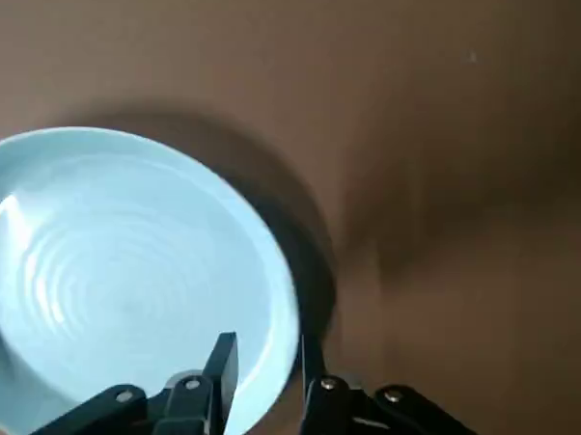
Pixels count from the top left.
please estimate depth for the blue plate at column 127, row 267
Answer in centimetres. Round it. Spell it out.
Nineteen centimetres
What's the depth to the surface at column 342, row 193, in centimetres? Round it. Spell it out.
Eighteen centimetres
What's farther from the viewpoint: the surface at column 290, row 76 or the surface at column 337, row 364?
The surface at column 337, row 364
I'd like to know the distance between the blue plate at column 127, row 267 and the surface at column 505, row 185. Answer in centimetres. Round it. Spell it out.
Nineteen centimetres
